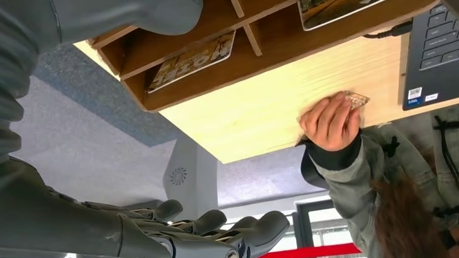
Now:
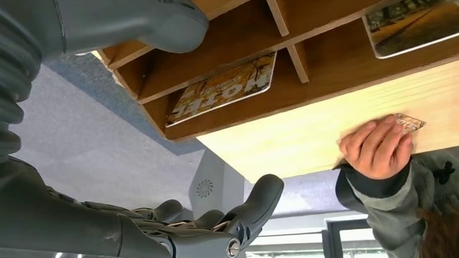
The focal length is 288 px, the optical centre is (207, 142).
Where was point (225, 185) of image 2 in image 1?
[198, 172]
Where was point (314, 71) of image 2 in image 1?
[266, 47]
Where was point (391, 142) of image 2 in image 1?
[342, 115]
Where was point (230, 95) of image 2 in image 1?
[200, 64]
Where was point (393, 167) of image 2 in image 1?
[345, 139]
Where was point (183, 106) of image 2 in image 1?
[162, 76]
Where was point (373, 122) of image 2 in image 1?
[326, 99]
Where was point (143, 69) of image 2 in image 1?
[123, 49]
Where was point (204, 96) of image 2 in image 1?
[178, 67]
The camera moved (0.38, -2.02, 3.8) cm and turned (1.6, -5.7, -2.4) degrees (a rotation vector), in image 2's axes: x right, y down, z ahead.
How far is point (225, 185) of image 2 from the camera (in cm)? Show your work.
Same point in image 1: (198, 172)
Lens distortion: small
Corrected for the turn = (198, 172) rotated by (-1.6, 5.7, 2.4) degrees = (225, 180)
Parallax in y = 180 - 185 = -5 px, too small to triangulate
Depth by eye ≈ 155.9 cm
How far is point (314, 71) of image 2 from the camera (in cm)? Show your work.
Same point in image 1: (266, 47)
Lens distortion: small
Corrected for the turn = (266, 47) rotated by (-1.6, 5.7, 2.4) degrees = (300, 57)
Parallax in x = 300 - 314 = -14 px
Pixels from centre = 300 - 207 = 93 px
Depth = (focal length × move right - pixels from centre × move ahead) / parallax = (288 × 0.38 - 93 × 3.8) / (-14) = (109.44 - 353.4) / (-14) = -243.96 / (-14) = 17.4 cm
